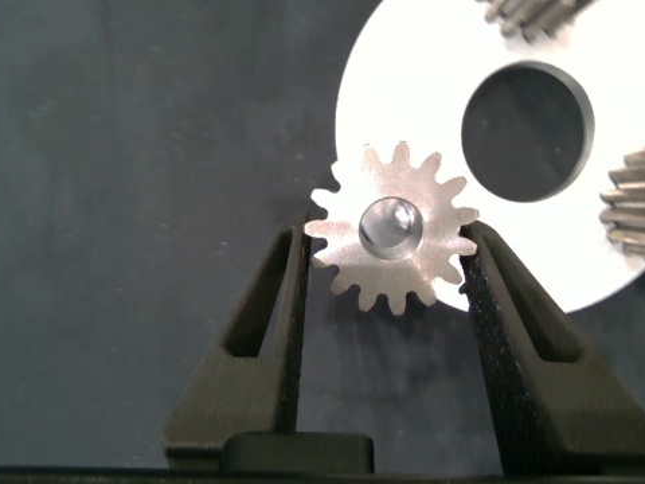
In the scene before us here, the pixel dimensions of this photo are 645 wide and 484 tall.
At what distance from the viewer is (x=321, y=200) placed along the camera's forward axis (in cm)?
10.6

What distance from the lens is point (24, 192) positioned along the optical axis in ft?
0.539

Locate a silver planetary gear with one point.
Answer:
(391, 230)

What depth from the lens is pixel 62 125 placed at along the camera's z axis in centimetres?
16.2

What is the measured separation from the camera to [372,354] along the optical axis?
0.555 feet

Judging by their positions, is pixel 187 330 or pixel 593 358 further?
pixel 187 330

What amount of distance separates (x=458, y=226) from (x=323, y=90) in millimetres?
82

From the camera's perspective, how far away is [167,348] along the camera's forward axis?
0.556ft

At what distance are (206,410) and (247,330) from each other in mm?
20

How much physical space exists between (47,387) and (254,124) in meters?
0.128

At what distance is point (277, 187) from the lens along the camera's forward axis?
0.163 metres

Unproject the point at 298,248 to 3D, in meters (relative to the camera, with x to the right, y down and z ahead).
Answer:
(-0.005, 0.001, 0.104)

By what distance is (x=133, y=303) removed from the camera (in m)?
0.168

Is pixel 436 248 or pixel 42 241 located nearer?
pixel 436 248

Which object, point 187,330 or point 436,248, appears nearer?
point 436,248

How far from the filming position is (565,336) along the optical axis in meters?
0.080

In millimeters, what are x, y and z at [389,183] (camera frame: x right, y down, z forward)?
(16, -14, 104)
